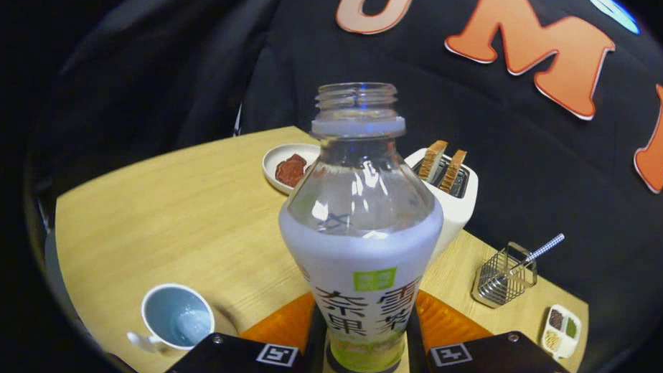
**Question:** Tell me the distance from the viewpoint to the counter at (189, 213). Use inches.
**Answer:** 14.8 inches

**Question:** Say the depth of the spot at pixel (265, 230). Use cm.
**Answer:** 38.2 centimetres

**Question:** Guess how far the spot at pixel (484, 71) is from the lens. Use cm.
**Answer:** 34.3 centimetres

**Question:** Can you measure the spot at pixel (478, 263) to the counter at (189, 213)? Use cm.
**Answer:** 54.7 centimetres

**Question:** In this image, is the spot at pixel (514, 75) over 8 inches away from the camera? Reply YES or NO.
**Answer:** YES

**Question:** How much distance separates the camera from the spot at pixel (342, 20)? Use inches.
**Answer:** 20.8 inches

